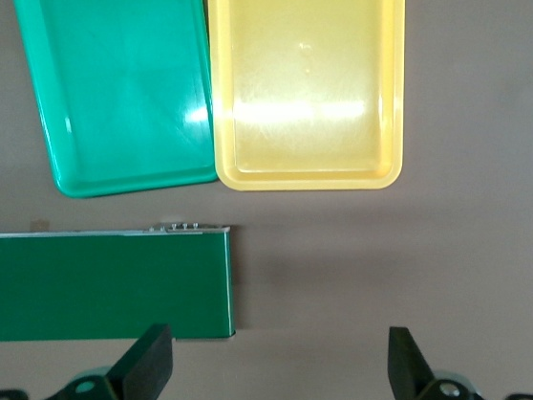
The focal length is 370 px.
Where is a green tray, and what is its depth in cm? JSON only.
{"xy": [116, 41], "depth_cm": 52.7}
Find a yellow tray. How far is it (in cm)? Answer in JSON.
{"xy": [307, 41], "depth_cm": 52.6}
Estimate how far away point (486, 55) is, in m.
0.530
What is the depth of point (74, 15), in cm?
52.2
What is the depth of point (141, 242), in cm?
49.7
